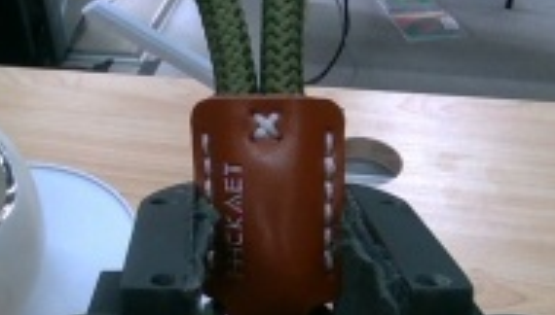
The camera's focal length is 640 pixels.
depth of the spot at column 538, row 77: 178.0 cm
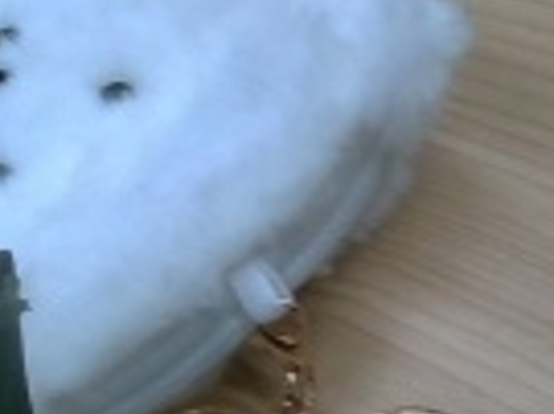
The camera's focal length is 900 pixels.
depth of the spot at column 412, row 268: 15.8 cm
